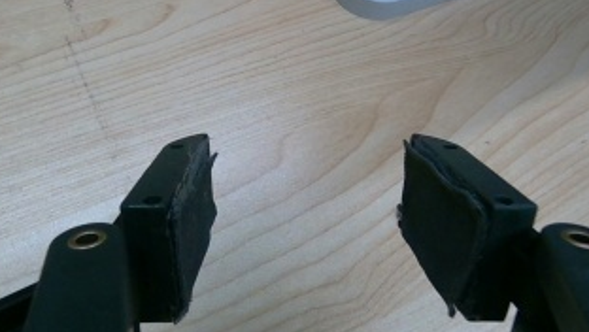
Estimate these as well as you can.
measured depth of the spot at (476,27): 0.244 m
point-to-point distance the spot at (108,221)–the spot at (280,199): 0.067 m
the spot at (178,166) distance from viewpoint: 0.092 m
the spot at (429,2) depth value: 0.245 m
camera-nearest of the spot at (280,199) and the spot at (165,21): the spot at (280,199)
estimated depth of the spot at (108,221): 0.153 m
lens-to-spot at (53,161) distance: 0.161 m
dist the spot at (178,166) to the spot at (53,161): 0.099 m
